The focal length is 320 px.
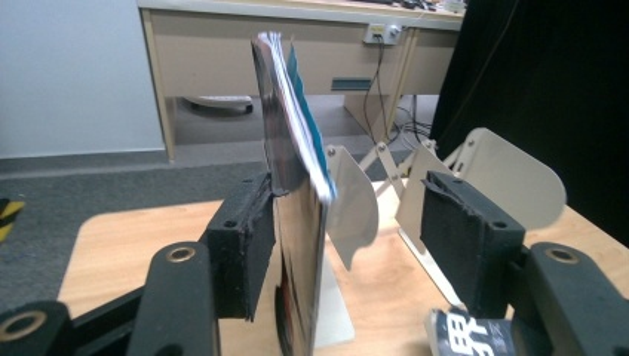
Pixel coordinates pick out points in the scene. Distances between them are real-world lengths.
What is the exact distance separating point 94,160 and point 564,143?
2.019 metres

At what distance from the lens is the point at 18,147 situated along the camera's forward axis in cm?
134.2

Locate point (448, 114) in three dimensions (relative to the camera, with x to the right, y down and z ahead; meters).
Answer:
(0.657, -0.311, 1.581)

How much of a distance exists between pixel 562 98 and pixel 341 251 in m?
1.353

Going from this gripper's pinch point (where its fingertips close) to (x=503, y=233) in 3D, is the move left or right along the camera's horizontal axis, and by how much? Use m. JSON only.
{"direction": "right", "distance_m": 0.031}

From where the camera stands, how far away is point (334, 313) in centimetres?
36.7

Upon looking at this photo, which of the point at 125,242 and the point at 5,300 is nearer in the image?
the point at 125,242

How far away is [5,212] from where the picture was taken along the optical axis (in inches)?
48.00

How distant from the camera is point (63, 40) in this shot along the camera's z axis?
1.154m

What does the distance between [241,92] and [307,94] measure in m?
0.329

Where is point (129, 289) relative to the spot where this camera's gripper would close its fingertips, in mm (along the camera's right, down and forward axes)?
(-219, 119, 248)

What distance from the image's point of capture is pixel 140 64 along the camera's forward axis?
1.274 m

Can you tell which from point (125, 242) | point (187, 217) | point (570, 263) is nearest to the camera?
point (570, 263)

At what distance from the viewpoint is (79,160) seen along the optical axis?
56.89 inches

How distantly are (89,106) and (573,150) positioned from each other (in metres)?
1.946

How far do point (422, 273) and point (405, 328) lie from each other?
89 mm

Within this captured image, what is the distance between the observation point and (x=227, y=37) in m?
1.331

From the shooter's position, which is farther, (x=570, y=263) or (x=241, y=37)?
(x=241, y=37)

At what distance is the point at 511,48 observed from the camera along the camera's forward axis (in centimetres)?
133.3

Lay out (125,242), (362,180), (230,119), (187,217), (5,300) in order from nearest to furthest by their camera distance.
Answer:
(362,180) < (125,242) < (187,217) < (5,300) < (230,119)

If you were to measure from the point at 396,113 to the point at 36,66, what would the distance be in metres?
1.851

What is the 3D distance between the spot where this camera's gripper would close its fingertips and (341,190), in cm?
27.0

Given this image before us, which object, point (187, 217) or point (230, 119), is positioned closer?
point (187, 217)

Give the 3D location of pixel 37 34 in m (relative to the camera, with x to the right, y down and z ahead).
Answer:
(-0.976, -0.504, 1.124)

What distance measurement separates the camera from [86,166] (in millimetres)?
1467

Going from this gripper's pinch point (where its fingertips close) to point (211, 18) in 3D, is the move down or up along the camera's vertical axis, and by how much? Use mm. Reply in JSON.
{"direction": "up", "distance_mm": 639}

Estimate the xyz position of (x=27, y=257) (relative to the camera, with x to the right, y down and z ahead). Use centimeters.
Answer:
(-97.6, 26.9, 108.4)
